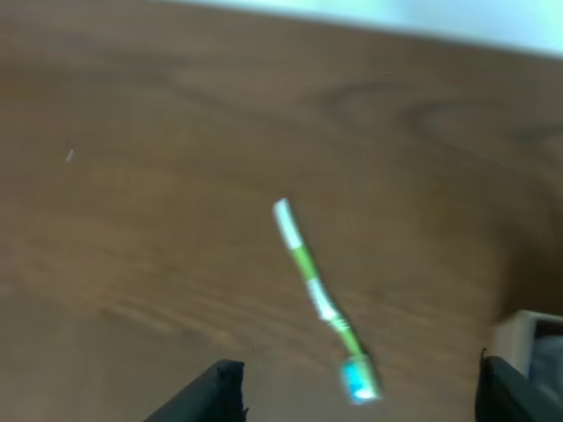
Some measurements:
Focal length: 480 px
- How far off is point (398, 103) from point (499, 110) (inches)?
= 3.9
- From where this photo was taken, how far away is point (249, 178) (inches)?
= 18.2
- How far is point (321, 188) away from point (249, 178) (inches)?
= 2.8
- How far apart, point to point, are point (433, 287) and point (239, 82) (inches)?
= 11.2
